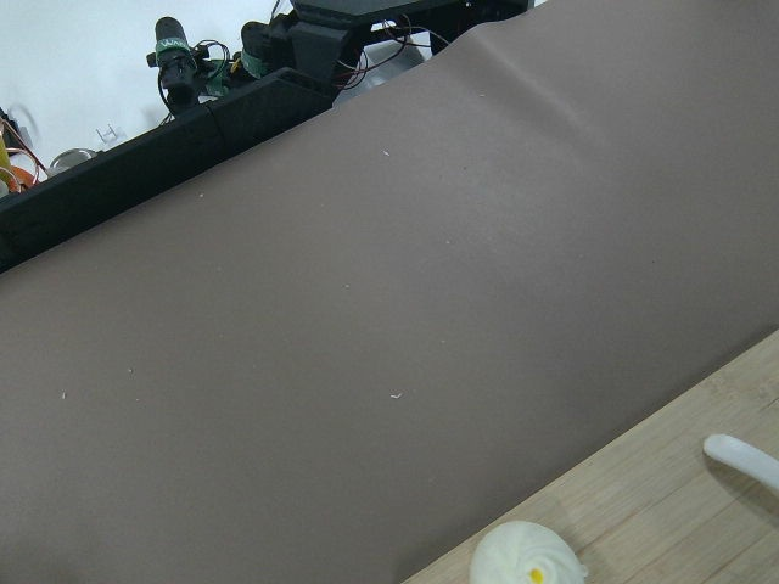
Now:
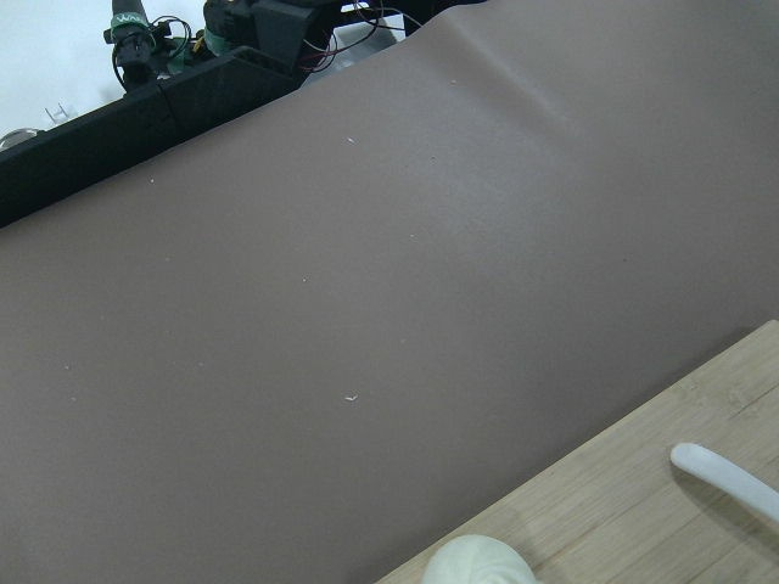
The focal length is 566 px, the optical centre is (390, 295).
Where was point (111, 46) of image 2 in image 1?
[156, 70]
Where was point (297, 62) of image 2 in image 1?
[331, 81]
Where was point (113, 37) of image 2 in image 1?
[159, 61]
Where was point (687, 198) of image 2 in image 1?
[711, 202]
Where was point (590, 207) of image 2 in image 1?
[618, 212]
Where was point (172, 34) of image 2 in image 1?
[210, 57]
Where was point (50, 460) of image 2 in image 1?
[117, 456]
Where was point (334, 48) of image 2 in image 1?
[364, 66]
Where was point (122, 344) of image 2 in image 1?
[180, 349]
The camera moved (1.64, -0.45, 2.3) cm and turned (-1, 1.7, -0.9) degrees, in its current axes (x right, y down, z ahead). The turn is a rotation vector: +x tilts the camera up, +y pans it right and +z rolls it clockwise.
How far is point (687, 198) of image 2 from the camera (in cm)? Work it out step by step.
In image 1: (711, 202)
Lens distortion: small
Corrected for the turn = (711, 202) rotated by (1, -1.7, 0.9) degrees = (692, 198)
Shift in x = 692 − 687 = 5 px, too small to triangulate
Depth by eye ≈ 43.5 cm
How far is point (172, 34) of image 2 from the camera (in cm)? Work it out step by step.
In image 1: (210, 57)
Lens distortion: small
Corrected for the turn = (210, 57) rotated by (1, -1.7, 0.9) degrees = (194, 40)
Shift in x = 194 − 172 = 22 px
Pixels from centre = 194 − 390 = -196 px
Depth = (focal length × move right − pixels from centre × move ahead) / shift = (566 × 1.64 − (-196) × 2.3) / 22 = (928.24 − (-450.8)) / 22 = 1379.04 / 22 = 62.7 cm
